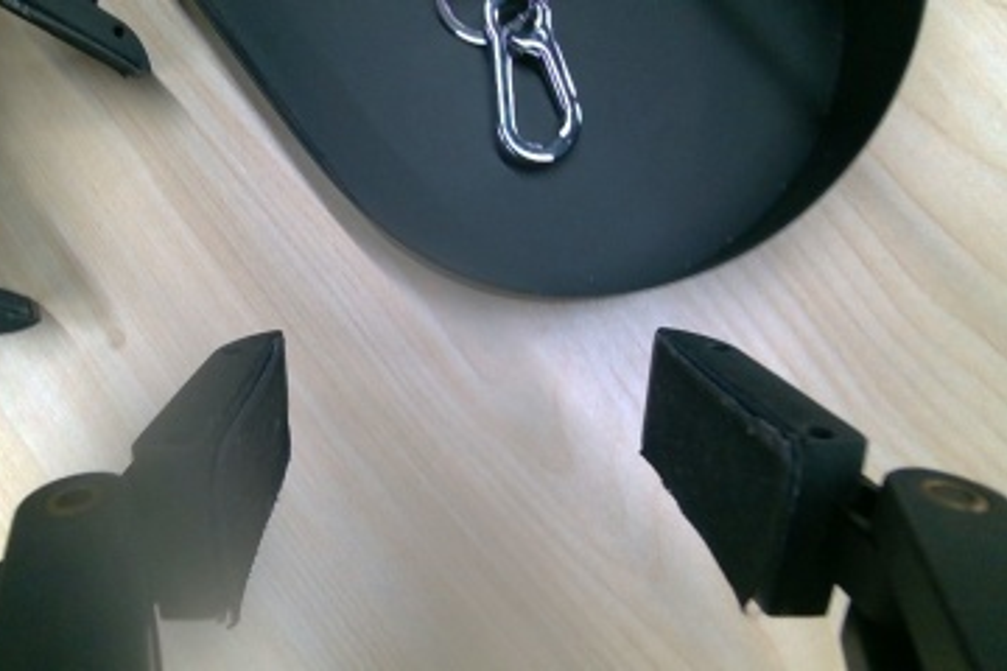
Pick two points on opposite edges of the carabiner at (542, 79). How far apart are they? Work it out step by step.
Actual span ~ 2.1 cm
Endpoints: (495, 85), (570, 76)
Span in pixels = sqrt((570 - 495)**2 + (85 - 76)**2) = 76 px
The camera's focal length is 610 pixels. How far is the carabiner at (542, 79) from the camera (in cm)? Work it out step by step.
Distance from the camera = focal length * actual span / span in pixels = 610 * 2.1 / 76 = 16.9 cm
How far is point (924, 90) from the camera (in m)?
0.17
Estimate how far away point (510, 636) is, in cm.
17.2
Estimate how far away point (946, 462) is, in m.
0.16
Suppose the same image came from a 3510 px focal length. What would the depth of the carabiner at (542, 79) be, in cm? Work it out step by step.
Distance from the camera = focal length * actual span / span in pixels = 3510 * 2.1 / 76 = 97.0 cm
